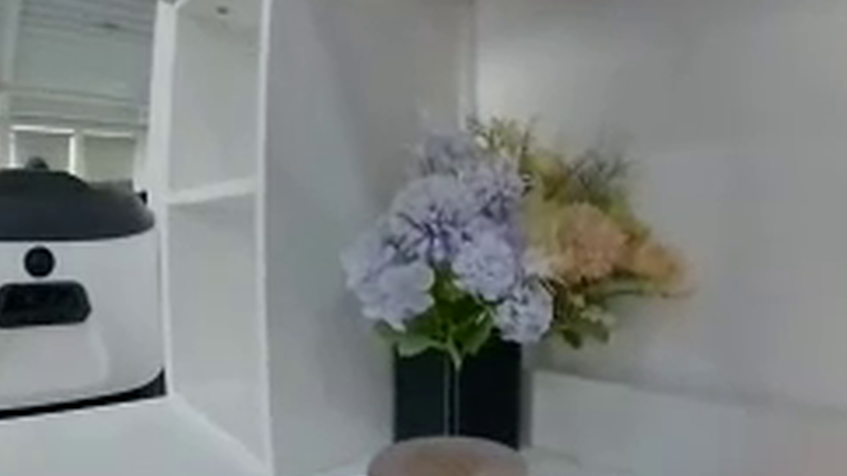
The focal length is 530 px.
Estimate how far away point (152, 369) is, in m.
1.092
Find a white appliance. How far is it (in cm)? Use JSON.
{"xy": [26, 278], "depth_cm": 89.0}
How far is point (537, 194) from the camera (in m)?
0.556
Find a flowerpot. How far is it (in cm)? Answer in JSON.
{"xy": [484, 393], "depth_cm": 56.5}
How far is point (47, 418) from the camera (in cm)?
62.0
